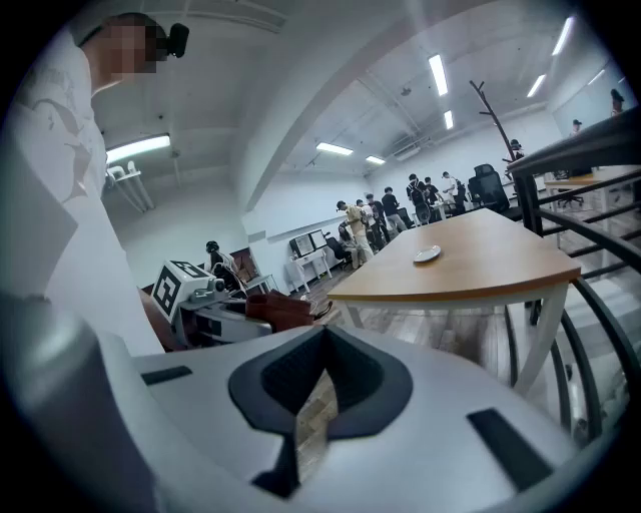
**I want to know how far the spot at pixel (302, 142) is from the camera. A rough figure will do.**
2.8 m.

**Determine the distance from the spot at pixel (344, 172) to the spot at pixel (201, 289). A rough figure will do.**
5.7 m.

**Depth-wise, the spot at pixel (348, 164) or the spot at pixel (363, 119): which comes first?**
The spot at pixel (363, 119).

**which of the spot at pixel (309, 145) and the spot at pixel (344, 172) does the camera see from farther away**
The spot at pixel (344, 172).

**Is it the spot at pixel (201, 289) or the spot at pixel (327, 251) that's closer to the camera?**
The spot at pixel (201, 289).

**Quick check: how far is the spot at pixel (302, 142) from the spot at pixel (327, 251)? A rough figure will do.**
2.7 m.

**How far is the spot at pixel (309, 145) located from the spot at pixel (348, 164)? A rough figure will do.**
2.0 m.

